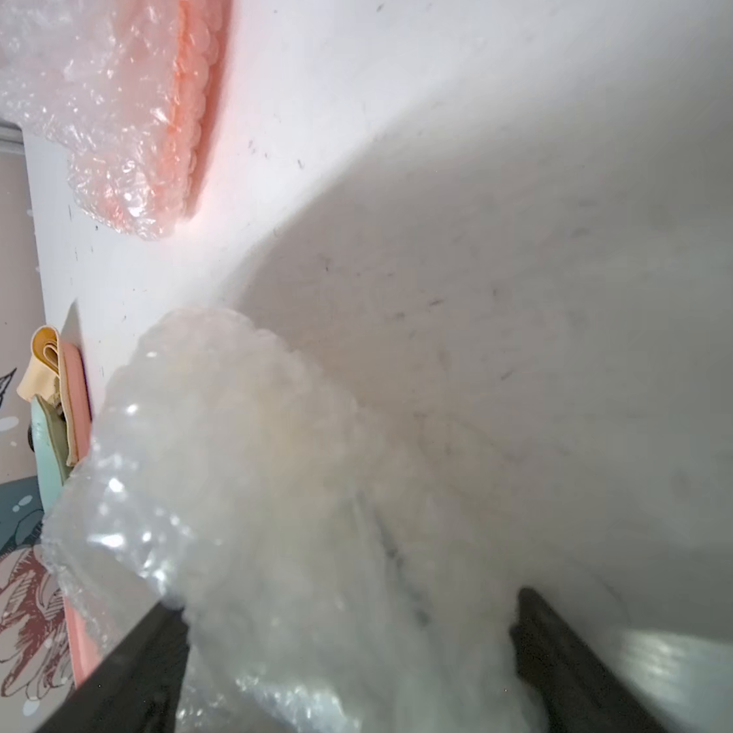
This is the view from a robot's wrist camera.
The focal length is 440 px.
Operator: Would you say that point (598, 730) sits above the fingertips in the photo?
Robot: No.
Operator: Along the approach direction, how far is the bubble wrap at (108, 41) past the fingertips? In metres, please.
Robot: Looks like 0.126 metres.
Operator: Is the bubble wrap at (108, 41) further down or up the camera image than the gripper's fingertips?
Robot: In the camera image, the bubble wrap at (108, 41) appears further up.
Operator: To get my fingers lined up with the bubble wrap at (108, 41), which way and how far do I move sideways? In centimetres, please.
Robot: Something like 8.9 centimetres to the left.
